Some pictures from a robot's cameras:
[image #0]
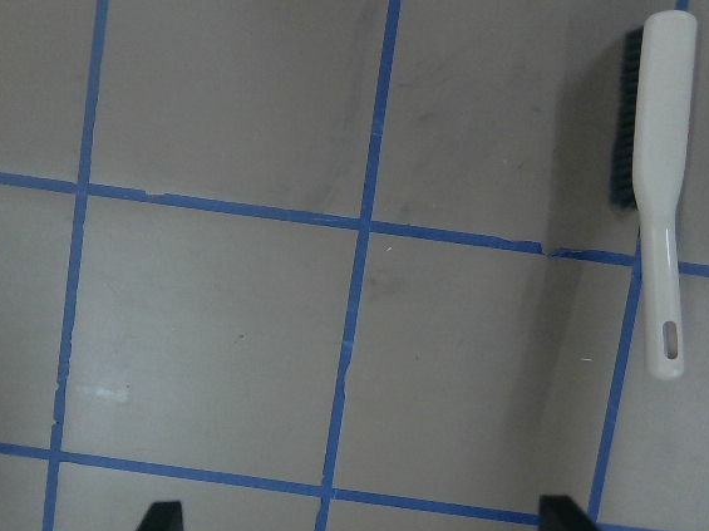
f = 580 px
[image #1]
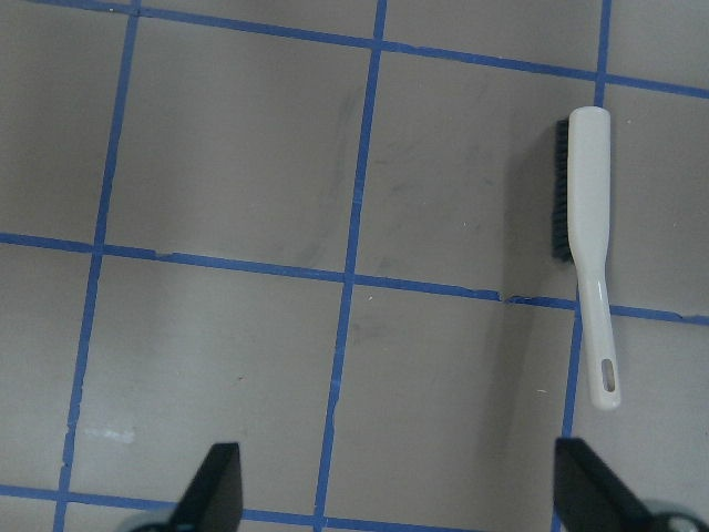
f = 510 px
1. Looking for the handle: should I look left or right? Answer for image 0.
right
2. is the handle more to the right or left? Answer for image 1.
right
